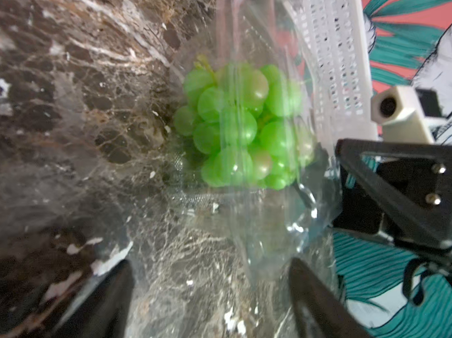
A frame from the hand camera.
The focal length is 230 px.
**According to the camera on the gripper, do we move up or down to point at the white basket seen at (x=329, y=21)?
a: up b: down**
a

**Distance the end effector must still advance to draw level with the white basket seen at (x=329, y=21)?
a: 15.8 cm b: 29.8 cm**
b

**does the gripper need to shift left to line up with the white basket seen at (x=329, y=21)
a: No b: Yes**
a

